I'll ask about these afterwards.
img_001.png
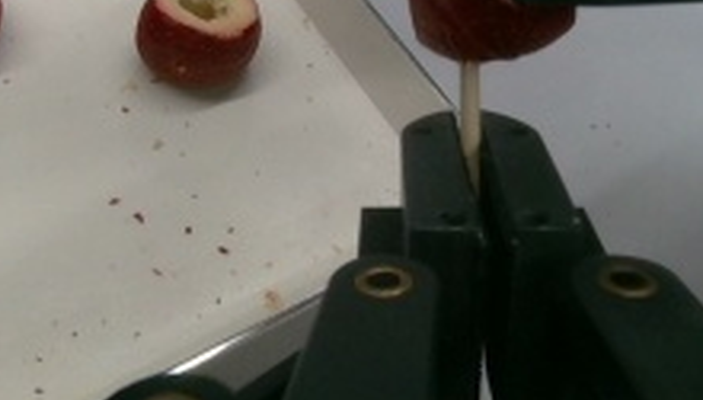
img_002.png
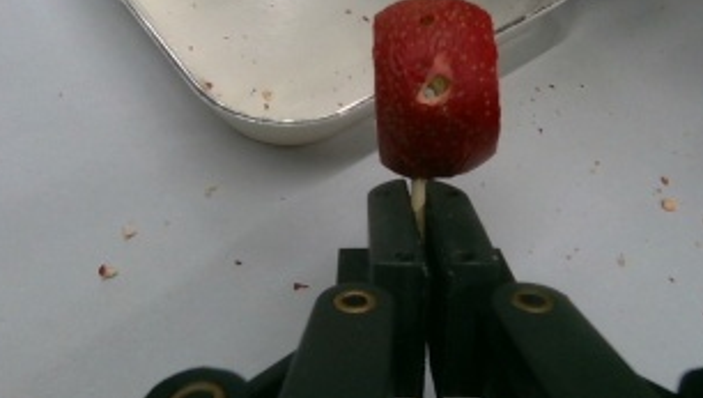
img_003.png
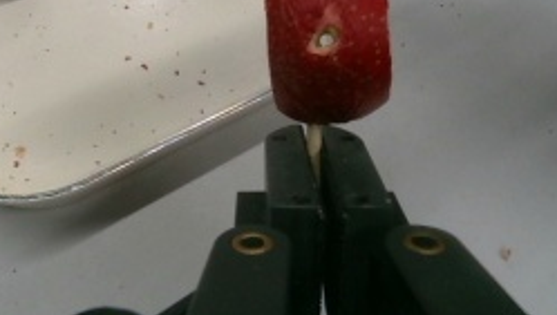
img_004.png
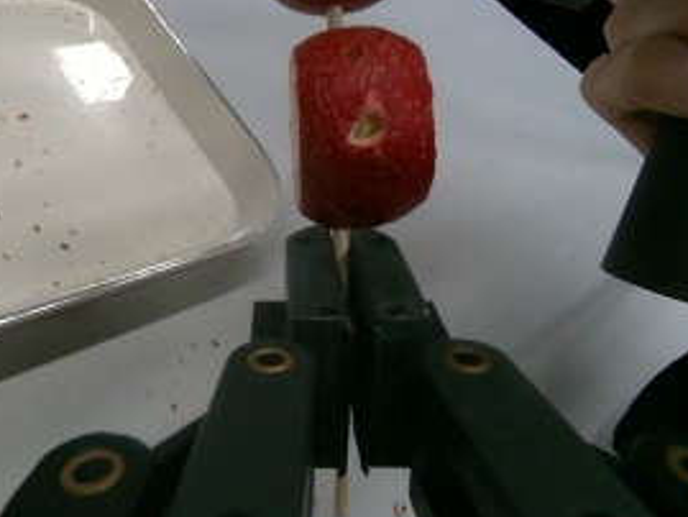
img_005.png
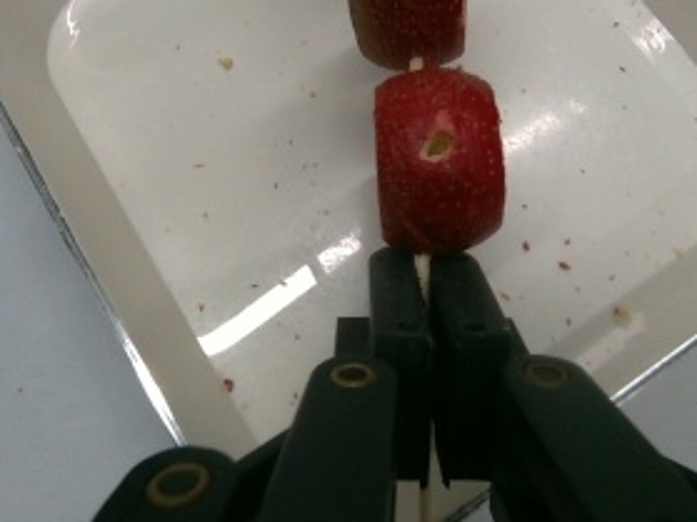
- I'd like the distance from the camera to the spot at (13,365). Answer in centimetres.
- 11 centimetres
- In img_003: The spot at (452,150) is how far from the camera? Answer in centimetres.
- 18 centimetres
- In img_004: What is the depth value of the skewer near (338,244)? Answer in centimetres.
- 10 centimetres
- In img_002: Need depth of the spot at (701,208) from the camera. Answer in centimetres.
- 15 centimetres
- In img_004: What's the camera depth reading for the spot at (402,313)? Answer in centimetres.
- 8 centimetres
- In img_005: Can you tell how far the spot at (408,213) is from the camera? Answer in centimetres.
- 8 centimetres
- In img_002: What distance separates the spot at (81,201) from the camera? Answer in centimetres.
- 13 centimetres
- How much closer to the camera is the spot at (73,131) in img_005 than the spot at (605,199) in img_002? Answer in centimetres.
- 3 centimetres
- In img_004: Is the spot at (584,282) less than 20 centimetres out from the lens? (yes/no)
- no
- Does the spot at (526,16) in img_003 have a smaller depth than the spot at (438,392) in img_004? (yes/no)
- no
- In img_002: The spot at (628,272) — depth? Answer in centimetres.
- 14 centimetres
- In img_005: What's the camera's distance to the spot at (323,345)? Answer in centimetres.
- 11 centimetres
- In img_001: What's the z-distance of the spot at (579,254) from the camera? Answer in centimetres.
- 7 centimetres
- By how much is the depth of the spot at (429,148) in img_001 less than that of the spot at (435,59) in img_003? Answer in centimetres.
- 11 centimetres
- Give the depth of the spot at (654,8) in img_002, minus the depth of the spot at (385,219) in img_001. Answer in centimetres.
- 11 centimetres
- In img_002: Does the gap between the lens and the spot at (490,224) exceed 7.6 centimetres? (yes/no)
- yes
